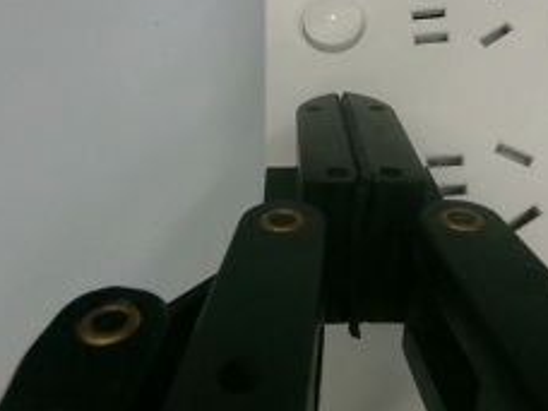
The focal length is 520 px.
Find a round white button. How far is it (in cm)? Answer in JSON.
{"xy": [332, 15], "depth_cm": 13.0}
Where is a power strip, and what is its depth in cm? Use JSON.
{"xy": [414, 13], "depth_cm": 12.8}
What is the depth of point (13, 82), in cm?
17.8
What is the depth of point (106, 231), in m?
0.157
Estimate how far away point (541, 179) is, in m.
0.112
